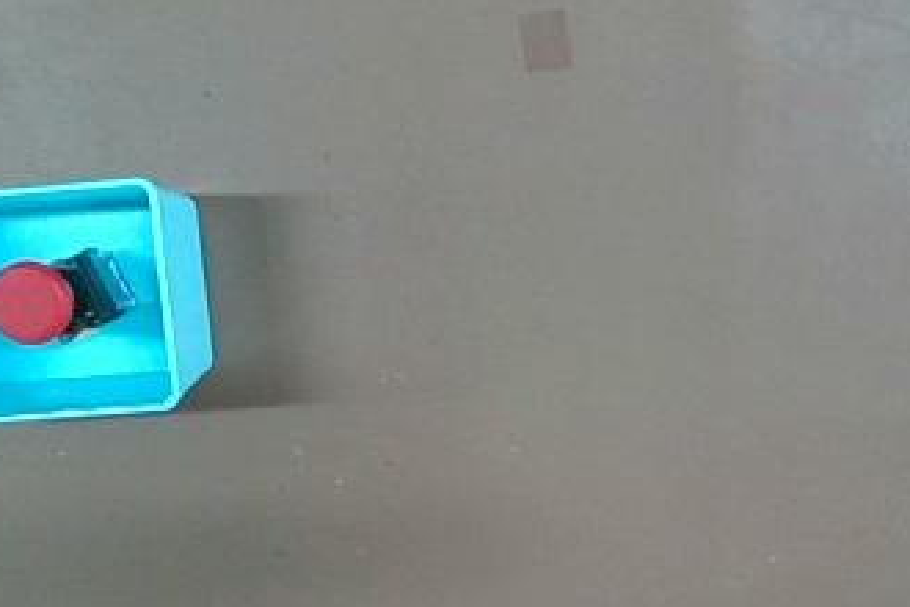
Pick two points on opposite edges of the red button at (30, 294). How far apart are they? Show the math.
Physical span ≈ 3.6 cm
Edges: (30, 263), (30, 343)
Apparent span = 343 - 263 = 80 px
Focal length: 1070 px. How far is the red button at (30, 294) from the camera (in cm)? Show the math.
Distance from the camera = focal length × physical span / apparent span = 1070 × 3.6 / 80 = 48.1 cm
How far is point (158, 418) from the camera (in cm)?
56.8
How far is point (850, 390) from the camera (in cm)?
56.9
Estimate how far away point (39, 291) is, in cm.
48.3
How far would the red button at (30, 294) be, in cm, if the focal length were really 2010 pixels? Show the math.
Distance from the camera = focal length × physical span / apparent span = 2010 × 3.6 / 80 = 90.5 cm
